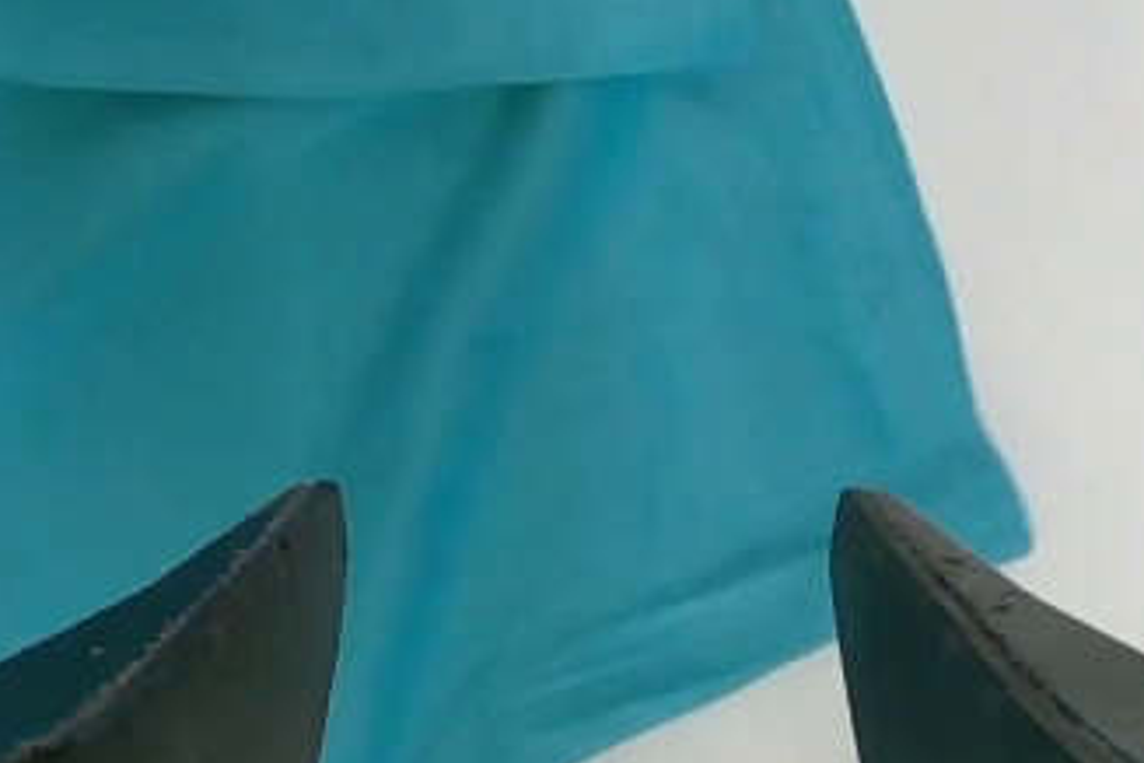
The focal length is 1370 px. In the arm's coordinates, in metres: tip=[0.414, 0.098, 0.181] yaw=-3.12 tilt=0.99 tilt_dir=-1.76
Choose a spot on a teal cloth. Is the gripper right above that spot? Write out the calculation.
Teal cloth: pixel (141, 22)
Where the gripper would land: (376, 473)
Gap right in the picture ≈ -0.052 m
Gap up in the picture ≈ 0.098 m
Picture right, in the arm's axes = (cos(yaw), sin(yaw)) = (cos(-3.12), sin(-3.12)) = (-1.000, -0.022)
Picture up, in the arm's axes = (-sin(yaw), cos(yaw)) = (0.022, -1.000)
Move = gap right × picture right + gap up × picture up = -0.052 × (-1.000, -0.022) + 0.098 × (0.022, -1.000) = (0.054, -0.097) m
Goal = tip + move = (0.414, 0.098) + (0.054, -0.097) = (0.468, 0.001) m
Distance to move = √(0.054² + (-0.097)²) = 0.111 m
Lined up (within 0.02 m)? 0.111 ≥ 0.02, so no
